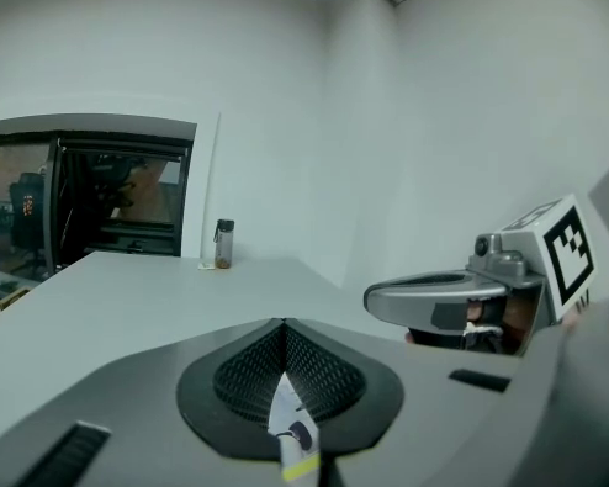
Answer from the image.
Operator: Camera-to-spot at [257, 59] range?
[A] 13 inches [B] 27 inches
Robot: B
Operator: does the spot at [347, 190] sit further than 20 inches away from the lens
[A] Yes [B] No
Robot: A
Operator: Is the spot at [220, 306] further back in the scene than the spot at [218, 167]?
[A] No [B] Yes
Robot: A
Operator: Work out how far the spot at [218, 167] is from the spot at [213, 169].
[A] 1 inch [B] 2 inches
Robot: A
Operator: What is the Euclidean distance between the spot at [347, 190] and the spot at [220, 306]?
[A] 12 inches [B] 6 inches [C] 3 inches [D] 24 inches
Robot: D
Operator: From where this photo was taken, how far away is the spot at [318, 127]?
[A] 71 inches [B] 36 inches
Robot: B
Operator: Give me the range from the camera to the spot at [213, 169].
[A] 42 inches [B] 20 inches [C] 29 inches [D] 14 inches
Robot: C
